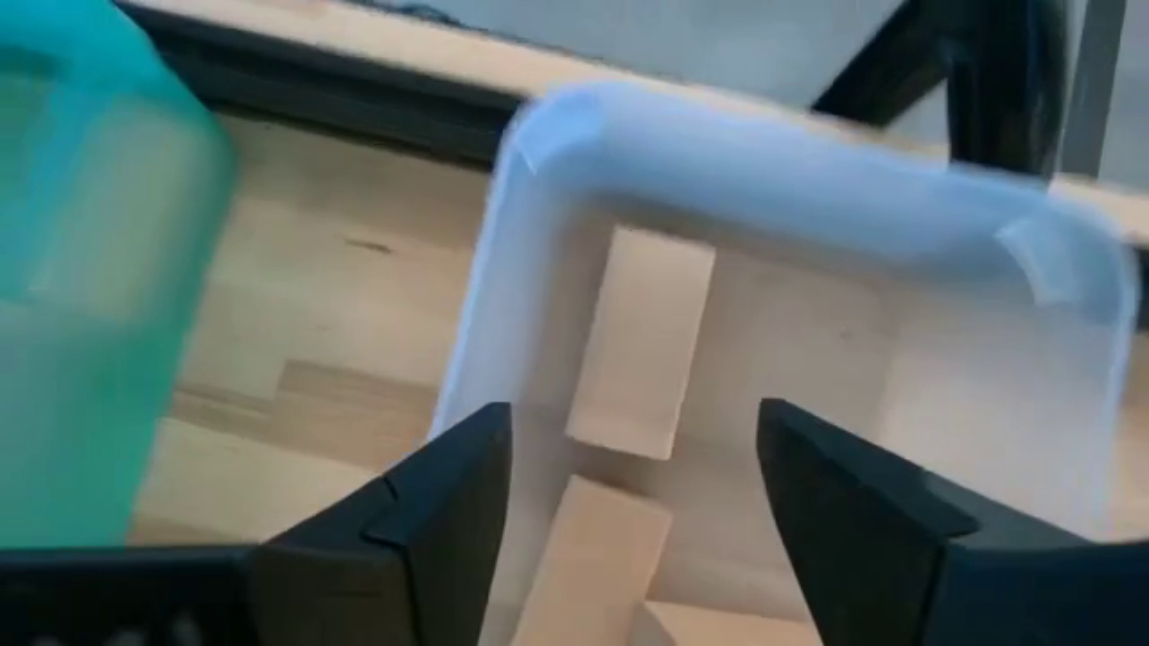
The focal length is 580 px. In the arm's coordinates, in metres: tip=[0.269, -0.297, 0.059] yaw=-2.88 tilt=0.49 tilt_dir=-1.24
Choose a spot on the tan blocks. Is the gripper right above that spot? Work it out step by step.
Tan blocks: at (640, 341)
Where the gripper would land: (632, 415)
Gap right in the image ≈ 0.002 m
Gap up in the image ≈ 0.020 m
Image right, in the arm's axes = (cos(yaw), sin(yaw)) = (cos(-2.88), sin(-2.88)) = (-0.966, -0.259)
Image up, in the arm's axes = (-sin(yaw), cos(yaw)) = (0.259, -0.966)
Move = gap right × image right + gap up × image up = 0.002 × (-0.966, -0.259) + 0.020 × (0.259, -0.966) = (0.003, -0.020) m
New position = tip + move = (0.269, -0.297) + (0.003, -0.020) = (0.272, -0.317) m
Distance to move = √(0.003² + (-0.020)²) = 0.02022 m
Lined up (within 0.02 m)? 0.02022 ≥ 0.02, so no
